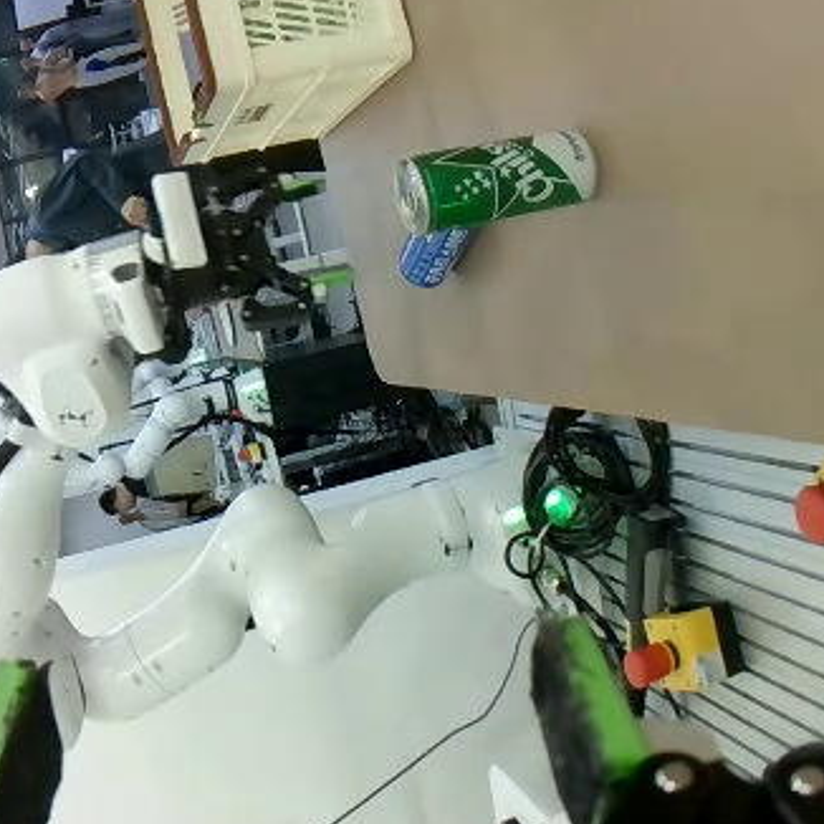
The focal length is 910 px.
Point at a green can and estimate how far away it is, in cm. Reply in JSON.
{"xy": [476, 185], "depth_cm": 57.7}
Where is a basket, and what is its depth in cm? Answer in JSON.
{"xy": [269, 11], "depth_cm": 78.5}
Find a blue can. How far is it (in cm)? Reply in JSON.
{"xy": [415, 264], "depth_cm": 86.4}
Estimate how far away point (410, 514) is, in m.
1.041
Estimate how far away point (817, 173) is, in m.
0.392
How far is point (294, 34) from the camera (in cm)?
79.4
